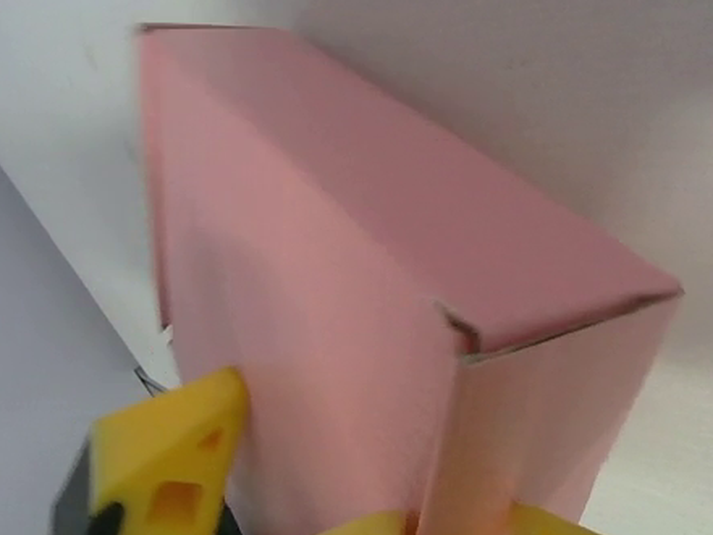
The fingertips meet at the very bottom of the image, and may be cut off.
Prompt: What's the remaining forward stroke to the pink paper box @ x=358, y=246? I need it in inches.
Response: 0.4 inches

Prompt: Tell me the sideways distance I'd have to cover to line up with the pink paper box @ x=358, y=246. I need it in inches.
Response: 0.5 inches to the left

Prompt: How far above or below the gripper's pointing line is the pink paper box @ x=358, y=246 in the wrist camera image? I need it in inches.
Response: 1.6 inches up

